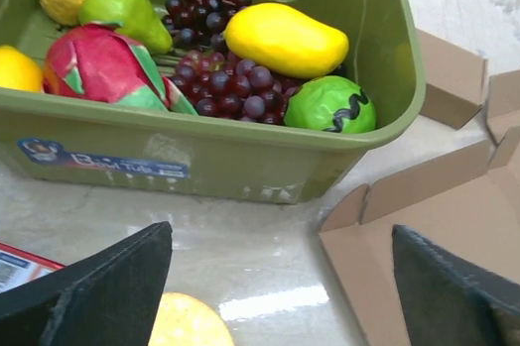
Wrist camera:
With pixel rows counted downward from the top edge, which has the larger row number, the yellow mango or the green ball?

The green ball

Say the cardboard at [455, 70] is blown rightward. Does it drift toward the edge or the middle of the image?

The edge

